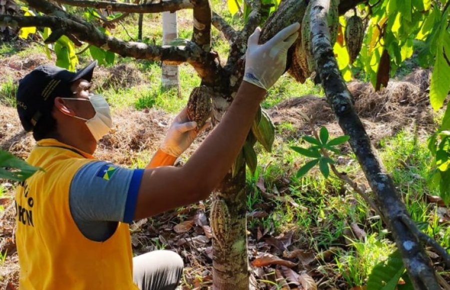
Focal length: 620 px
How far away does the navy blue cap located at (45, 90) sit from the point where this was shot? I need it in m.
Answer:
1.923 metres
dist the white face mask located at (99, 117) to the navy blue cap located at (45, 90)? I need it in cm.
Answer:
20.5 centimetres
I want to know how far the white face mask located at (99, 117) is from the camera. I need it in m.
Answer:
2.049 metres
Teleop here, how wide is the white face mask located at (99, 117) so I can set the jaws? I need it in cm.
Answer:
14.0 centimetres
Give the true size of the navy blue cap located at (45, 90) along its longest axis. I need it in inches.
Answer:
11.5 inches
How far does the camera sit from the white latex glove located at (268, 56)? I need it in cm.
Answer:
164.3 centimetres
